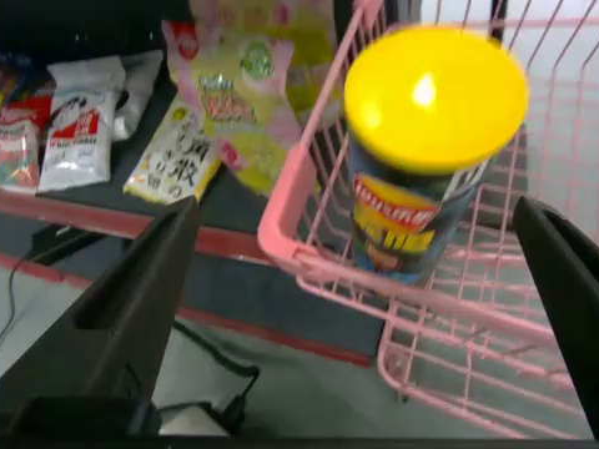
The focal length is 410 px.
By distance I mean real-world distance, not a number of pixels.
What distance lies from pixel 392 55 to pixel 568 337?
122 mm

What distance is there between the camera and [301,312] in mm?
879

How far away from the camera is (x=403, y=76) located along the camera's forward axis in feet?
0.522

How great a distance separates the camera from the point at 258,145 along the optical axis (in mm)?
457

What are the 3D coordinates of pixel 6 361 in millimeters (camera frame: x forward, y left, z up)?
(1204, 829, -389)

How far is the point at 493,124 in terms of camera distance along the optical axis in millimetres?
144

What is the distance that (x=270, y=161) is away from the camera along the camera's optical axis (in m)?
0.469

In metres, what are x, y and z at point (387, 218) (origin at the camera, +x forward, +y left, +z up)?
(0.195, -0.042, 0.003)

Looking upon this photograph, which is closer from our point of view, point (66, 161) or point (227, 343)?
point (66, 161)

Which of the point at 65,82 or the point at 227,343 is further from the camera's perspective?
the point at 227,343

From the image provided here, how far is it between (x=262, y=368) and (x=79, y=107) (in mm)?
644

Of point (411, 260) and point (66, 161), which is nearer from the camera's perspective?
point (411, 260)

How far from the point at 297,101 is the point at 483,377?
2.098ft

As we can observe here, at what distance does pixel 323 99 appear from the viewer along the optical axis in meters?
0.291

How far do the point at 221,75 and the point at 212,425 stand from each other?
22.54 inches

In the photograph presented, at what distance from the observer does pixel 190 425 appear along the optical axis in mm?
702

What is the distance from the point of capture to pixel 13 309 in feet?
4.116
